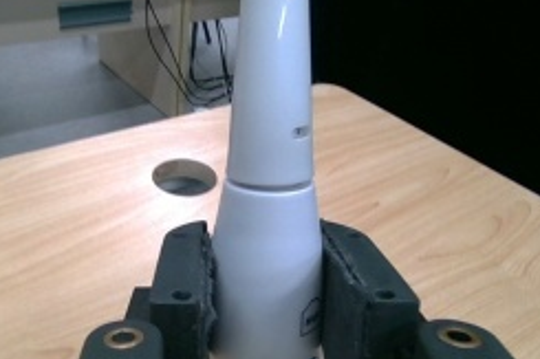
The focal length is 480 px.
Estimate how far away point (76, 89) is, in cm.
178.3
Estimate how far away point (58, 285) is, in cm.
27.3
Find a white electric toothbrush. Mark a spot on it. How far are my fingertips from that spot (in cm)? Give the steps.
Where the fingertips would meet: pixel (252, 267), depth ~ 11.4 cm
White electric toothbrush: pixel (265, 236), depth ~ 8.9 cm
Forward = object depth - fingertip depth = 8.9 - 11.4 = -2.5 cm
Right of the fingertips ~ 0.0 cm
Down from the fingertips ~ -0.7 cm
Straight-line distance = sqrt(forward**2 + right**2 + down**2) = sqrt((-2.5)**2 + 0.0**2 + (-0.7)**2) = 2.6 cm
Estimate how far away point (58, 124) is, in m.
1.588
